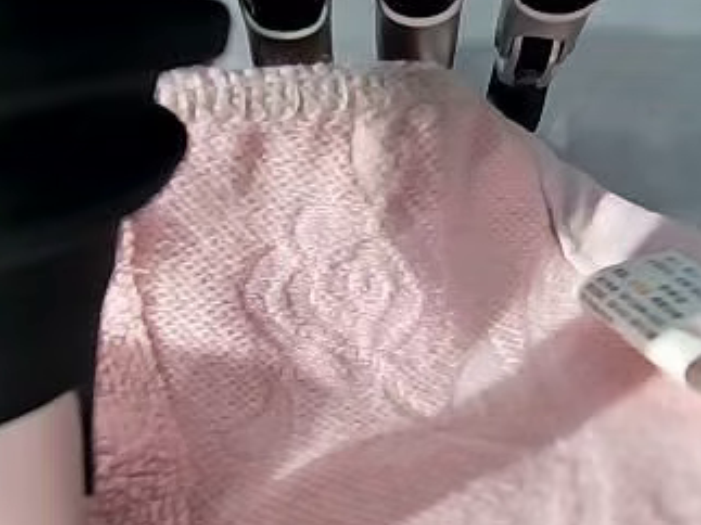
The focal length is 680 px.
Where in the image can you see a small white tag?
(686,319)

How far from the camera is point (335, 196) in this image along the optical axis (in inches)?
5.17

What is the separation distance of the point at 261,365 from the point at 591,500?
64 millimetres

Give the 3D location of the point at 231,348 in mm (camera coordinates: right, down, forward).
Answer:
(-20, 15, 116)

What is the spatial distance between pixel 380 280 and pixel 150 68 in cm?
7.1

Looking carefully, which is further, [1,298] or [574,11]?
[574,11]

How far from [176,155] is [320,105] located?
0.072 meters

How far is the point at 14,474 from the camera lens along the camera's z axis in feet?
0.218

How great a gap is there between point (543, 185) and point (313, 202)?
0.050 meters

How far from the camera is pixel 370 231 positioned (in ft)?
0.426

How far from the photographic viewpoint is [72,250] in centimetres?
6.0

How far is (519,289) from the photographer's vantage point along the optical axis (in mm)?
132

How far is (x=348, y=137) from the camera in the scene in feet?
0.444

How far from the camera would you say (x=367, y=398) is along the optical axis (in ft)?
0.386

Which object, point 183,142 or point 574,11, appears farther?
point 574,11

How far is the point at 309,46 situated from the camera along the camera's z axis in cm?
13.9

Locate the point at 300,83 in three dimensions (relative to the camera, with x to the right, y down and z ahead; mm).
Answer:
(-10, -35, 137)
